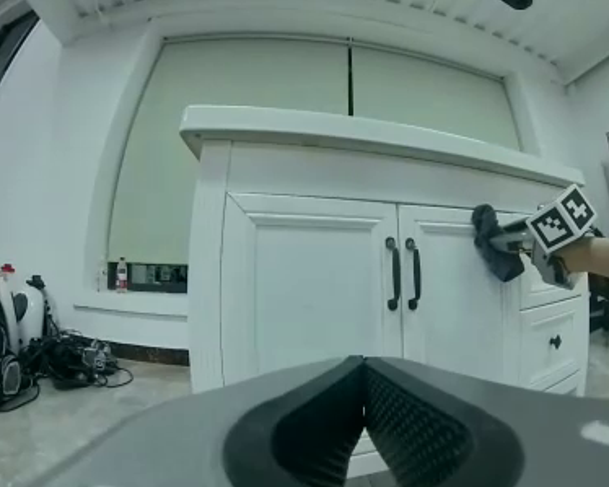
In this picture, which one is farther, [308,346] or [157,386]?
[157,386]

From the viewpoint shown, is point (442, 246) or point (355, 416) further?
point (442, 246)

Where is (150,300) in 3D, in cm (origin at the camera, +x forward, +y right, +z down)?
(133.5, -89.1, 32.3)

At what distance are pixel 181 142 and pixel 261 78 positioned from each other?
0.751m

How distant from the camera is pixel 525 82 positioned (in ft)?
5.030

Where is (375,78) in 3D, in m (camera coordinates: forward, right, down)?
(1.686, 0.521, -1.330)

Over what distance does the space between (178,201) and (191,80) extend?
99.3 cm

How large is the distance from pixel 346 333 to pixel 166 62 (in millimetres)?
2475

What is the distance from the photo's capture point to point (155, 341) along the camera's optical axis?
127.7cm

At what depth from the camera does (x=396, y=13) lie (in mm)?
1505

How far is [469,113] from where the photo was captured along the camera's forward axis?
1.655 m

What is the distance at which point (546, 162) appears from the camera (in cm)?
40.5

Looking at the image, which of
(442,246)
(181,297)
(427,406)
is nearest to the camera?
(427,406)

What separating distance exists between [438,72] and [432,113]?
0.531 meters

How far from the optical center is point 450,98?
167.2cm

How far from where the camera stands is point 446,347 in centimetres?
37.0

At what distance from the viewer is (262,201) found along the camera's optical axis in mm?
379

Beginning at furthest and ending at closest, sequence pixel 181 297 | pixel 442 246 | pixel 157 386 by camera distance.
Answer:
pixel 181 297, pixel 157 386, pixel 442 246

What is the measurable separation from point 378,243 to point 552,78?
3.313 meters

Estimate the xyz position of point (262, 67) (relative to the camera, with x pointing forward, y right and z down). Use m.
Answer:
(1.699, -0.373, -1.362)

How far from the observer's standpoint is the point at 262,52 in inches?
67.74

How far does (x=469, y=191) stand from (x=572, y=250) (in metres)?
0.224

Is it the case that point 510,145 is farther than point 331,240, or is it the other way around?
point 510,145
